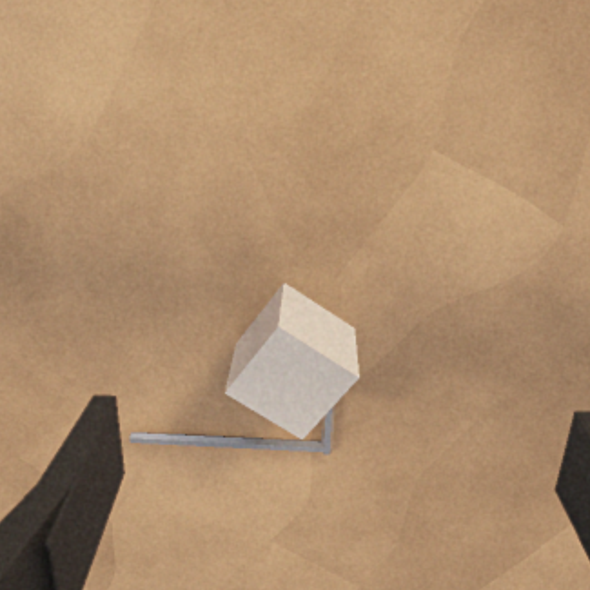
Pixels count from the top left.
How far is the block at pixel (293, 362) from the hex key at pixel (245, 442) (mm)? Digits only.
69

Find the depth of the block at pixel (293, 362). Measure in mm. Digits only.
214

In this picture, how far from the camera is the hex key at pixel (245, 442) (mm)? Digits only.
268

need distance the spot at (322, 186) to the spot at (111, 98)
Measure in mm. Digits only.
77

Range to the spot at (111, 142) (mm)? Digits only.
215

depth of the spot at (565, 540)
Measure in mm. Digits only.
290

What's the distance from my viewpoint to the spot at (37, 318) (mm)? Digits only.
249

Depth comparison between the spot at (347, 536) and the spot at (111, 98): which is farther?
spot at (347, 536)

